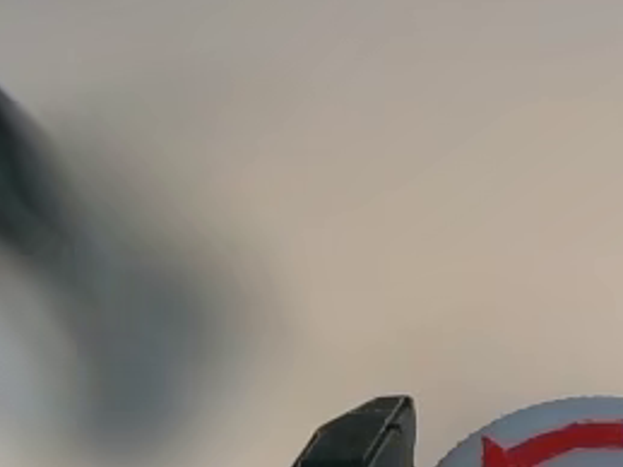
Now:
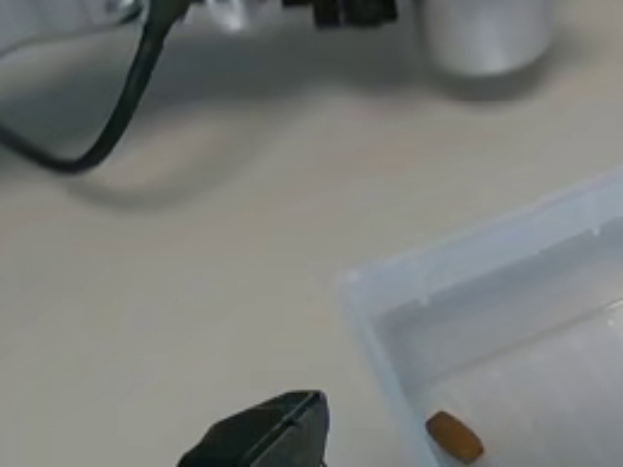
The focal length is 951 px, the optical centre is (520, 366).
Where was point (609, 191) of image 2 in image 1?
out of view
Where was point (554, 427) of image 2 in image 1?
out of view
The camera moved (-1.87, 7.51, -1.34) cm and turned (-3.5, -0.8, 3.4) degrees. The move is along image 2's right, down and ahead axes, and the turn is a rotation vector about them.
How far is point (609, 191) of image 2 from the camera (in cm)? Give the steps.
In image 1: out of view, so can't triangulate
Depth: about 30.9 cm
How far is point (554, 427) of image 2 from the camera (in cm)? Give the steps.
In image 1: out of view, so can't triangulate
Depth: about 30.3 cm
